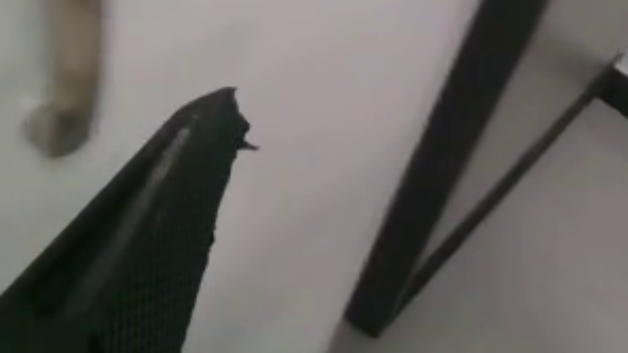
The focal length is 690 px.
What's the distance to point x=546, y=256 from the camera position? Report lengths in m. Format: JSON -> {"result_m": 0.930}
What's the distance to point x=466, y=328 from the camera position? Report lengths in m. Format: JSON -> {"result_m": 0.835}
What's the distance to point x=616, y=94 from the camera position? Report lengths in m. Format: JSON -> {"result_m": 1.107}
